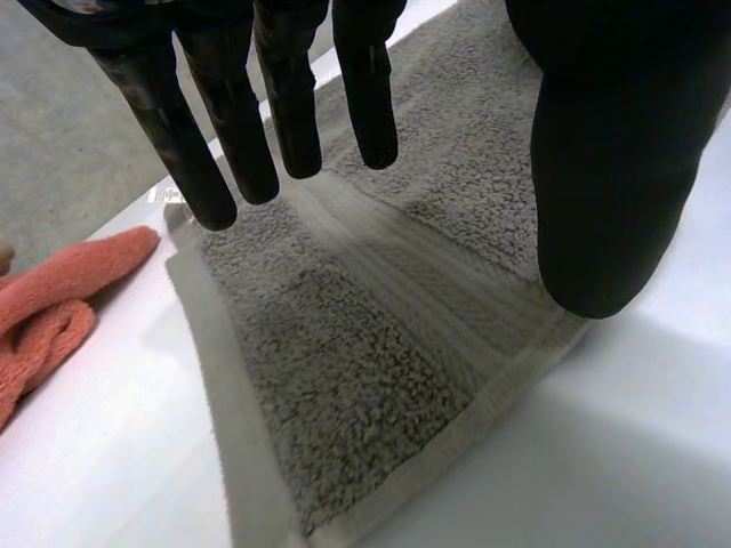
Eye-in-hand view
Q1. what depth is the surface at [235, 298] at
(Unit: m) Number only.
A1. 0.224

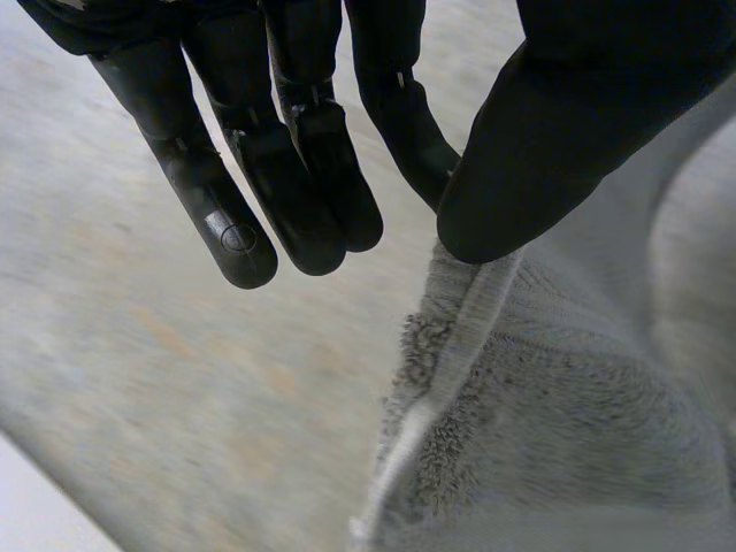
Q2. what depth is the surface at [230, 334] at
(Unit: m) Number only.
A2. 0.564

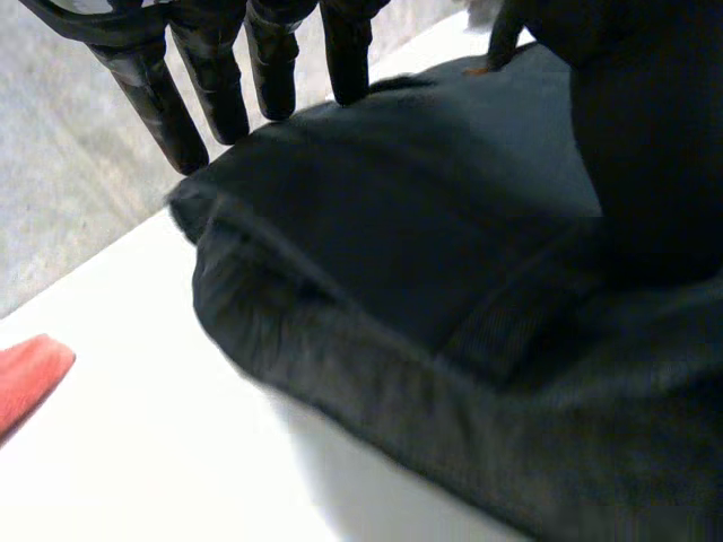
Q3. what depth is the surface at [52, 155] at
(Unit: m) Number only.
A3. 0.518

